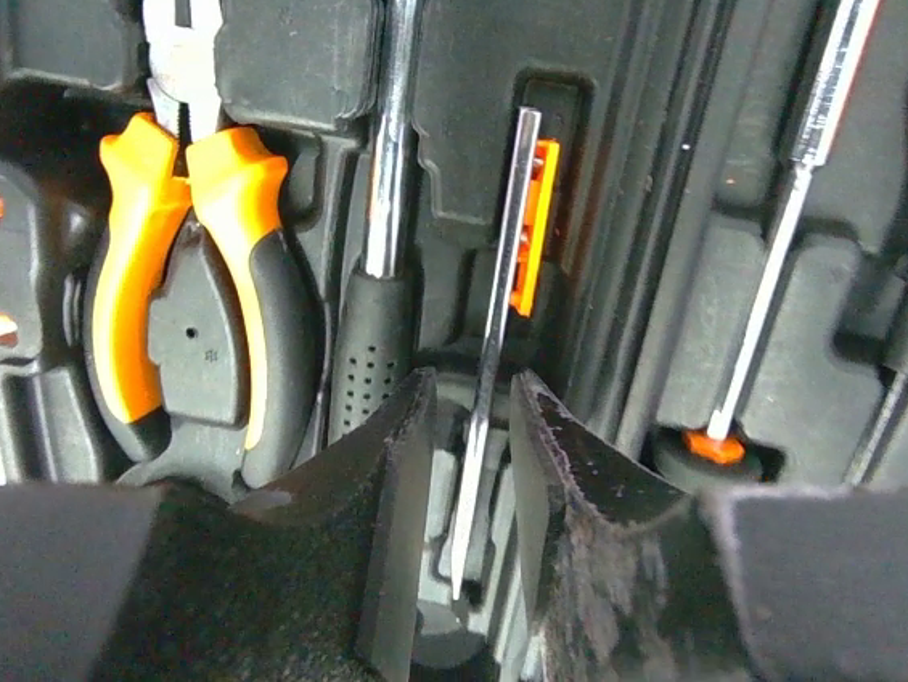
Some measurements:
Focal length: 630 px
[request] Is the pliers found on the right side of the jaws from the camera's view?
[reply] no
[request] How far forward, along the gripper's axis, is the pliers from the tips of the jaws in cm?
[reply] 2.3 centimeters
